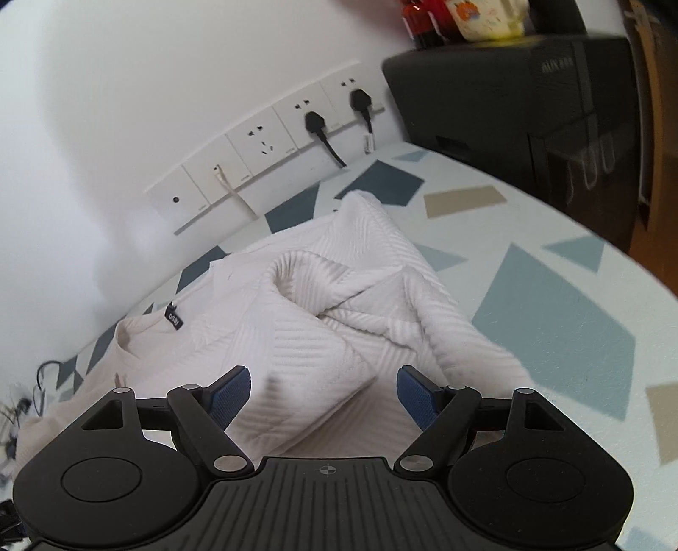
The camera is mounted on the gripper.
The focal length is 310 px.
> Measure how far the black neck label seen at column 173, row 319 and the black cabinet seen at column 517, row 97 are from each other. Report lengths in millimeters.
497 mm
> Quick one: depth of the socket strip seen at column 271, row 148 in millimeters?
486 mm
> What is the Euclidean distance between the table seen at column 564, row 335 and pixel column 223, row 294 in millimeters?
351 mm
> Say whether pixel column 223, row 294 sits closer to the lens than the table seen at column 564, row 335 does. Answer yes or no.
No
> Tell me the distance between pixel column 67, row 159 and the socket strip seen at column 271, row 148. Report lengths in millimeters.
379 mm
> From the viewpoint of this shot, is the black neck label seen at column 173, row 319 under 200 mm away? Answer yes or no.
No
> Where along the depth axis is pixel column 67, row 159, counting from the camera in millimeters?
389 mm
